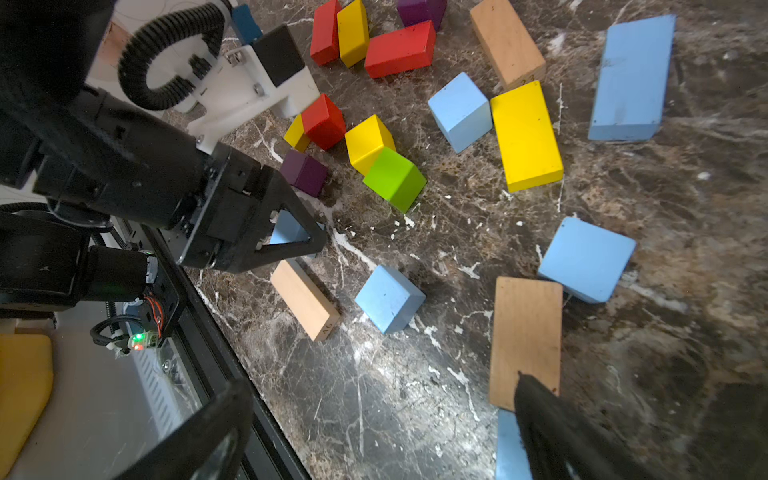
Prompt: How far is the long blue brick at (638, 42) in front of your fingers, counting only the gripper's forward direction, in inches? Tell me briefly.
Response: 5 in from the fingertips.

Prompt: Left or right of the gripper: the tan plank at (529, 301)? Tell me briefly.
Response: Right, I think.

Prompt: Quick check: fingertips to the blue cube at (588, 254), along the approach axis, how far, in inches? Tell me briefly.
Response: Close to 2 in.

Prompt: To center the long blue brick at (638, 42) on the gripper's axis, what sideways and vertical motion is required, in inches? Tell me briefly.
Response: 6 in right and 4 in up, then it's aligned.

Prompt: How far must the jaws travel forward to reach the level of the tan plank at (529, 301), in inches? Answer in a sentence.
Response: I'd say 2 in.

Prompt: Give me the in-plane correction for aiming the gripper at the blue cube at (588, 254). I need it in inches. Tell me briefly.
Response: 4 in right and 1 in up.

